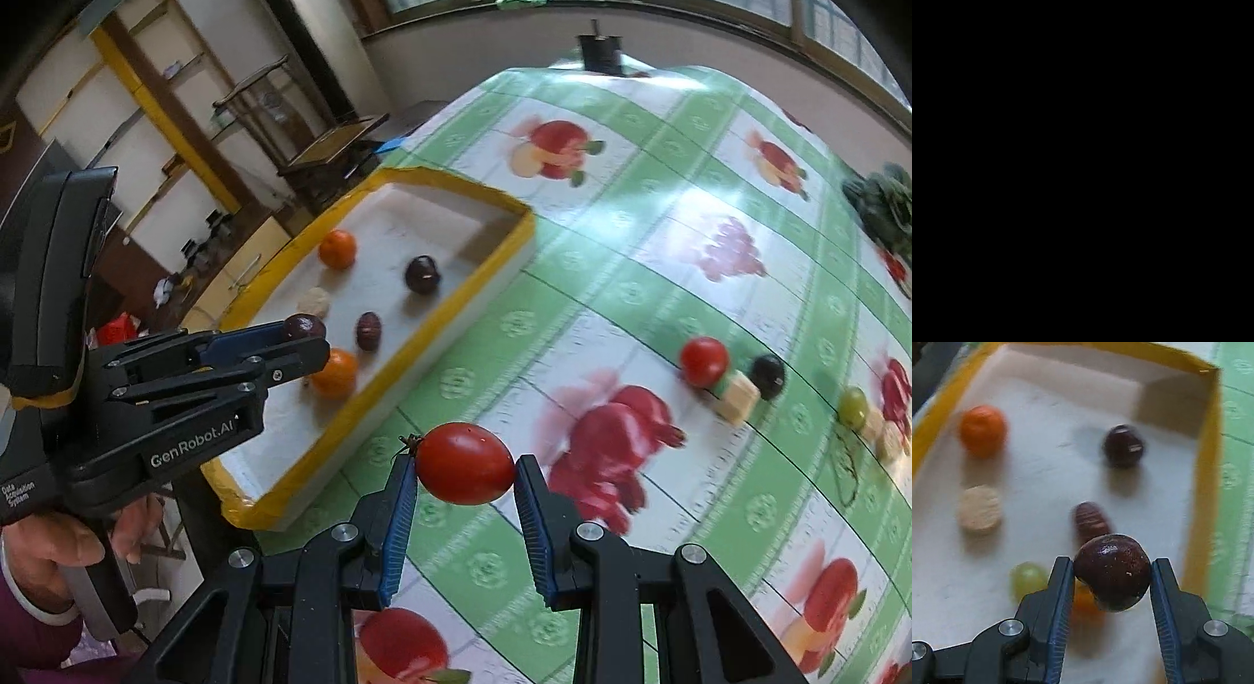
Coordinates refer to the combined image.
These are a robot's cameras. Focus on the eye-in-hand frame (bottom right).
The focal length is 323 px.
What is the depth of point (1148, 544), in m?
0.204
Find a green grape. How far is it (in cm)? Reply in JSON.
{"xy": [1027, 577], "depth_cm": 17.2}
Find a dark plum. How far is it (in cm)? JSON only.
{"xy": [1111, 580], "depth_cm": 11.2}
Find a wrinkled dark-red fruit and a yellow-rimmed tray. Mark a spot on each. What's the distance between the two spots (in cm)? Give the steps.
Wrinkled dark-red fruit: at (1090, 518), depth ≈ 19.2 cm
Yellow-rimmed tray: at (1212, 442), depth ≈ 20.1 cm
Gap in the image plane ≈ 9.1 cm
Depth gap = 20.1 - 19.2 = 0.9 cm
Total distance = √(gap in the image plane² + depth gap²) = √(9.1² + 0.9²) = 9.1 cm
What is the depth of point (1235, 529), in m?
0.213
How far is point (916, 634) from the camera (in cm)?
16.5
